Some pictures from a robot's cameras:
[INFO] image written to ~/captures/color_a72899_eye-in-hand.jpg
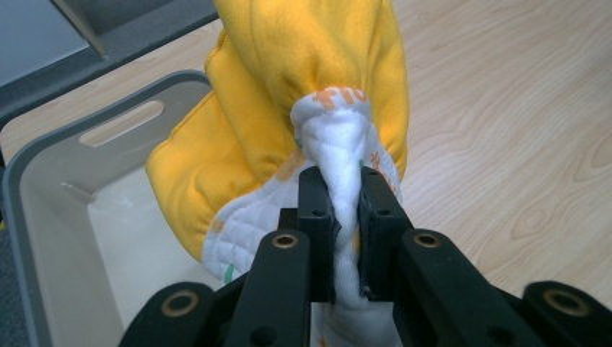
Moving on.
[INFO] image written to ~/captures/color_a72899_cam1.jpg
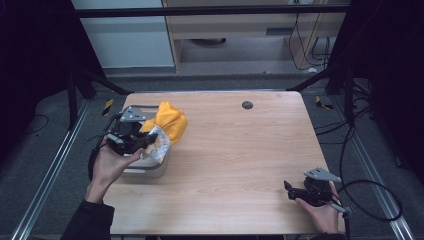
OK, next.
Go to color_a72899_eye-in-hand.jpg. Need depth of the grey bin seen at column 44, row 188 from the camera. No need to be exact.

about 287 millimeters

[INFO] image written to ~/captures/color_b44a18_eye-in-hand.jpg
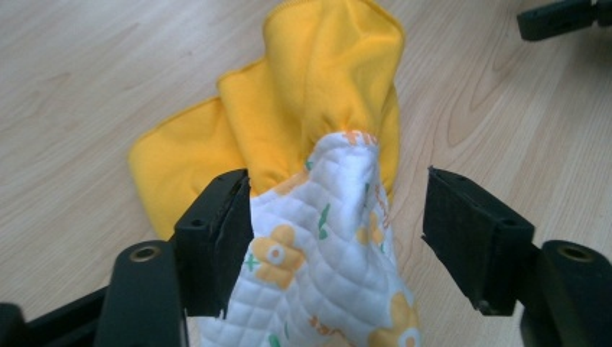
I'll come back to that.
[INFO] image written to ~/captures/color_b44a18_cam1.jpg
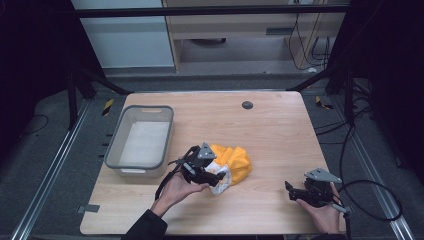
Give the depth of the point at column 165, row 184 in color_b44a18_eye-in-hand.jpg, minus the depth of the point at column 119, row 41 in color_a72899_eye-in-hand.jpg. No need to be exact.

-1106 millimeters

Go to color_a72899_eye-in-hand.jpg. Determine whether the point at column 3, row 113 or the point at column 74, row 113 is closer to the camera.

the point at column 74, row 113

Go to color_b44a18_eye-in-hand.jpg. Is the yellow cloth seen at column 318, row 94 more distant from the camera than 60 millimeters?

yes

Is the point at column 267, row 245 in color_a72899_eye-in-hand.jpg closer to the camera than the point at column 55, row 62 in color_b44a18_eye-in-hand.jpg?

yes

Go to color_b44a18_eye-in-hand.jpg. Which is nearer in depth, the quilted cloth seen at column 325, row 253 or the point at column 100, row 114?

the quilted cloth seen at column 325, row 253

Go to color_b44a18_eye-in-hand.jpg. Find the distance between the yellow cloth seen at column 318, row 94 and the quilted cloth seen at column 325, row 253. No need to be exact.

about 66 millimeters

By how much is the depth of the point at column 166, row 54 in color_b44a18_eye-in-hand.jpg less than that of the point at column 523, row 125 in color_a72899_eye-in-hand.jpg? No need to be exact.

95 millimeters

